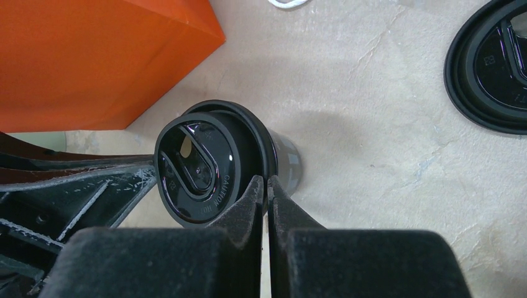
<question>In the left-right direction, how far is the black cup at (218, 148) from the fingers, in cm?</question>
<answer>Roughly 2.7 cm to the left for the black cup at (218, 148).</answer>
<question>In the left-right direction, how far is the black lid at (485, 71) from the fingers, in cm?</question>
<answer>Roughly 13.3 cm to the right for the black lid at (485, 71).</answer>
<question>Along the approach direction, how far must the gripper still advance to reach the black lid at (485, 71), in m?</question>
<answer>The black lid at (485, 71): 0.058 m.</answer>
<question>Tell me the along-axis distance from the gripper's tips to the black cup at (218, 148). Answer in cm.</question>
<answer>Close to 1.9 cm.</answer>
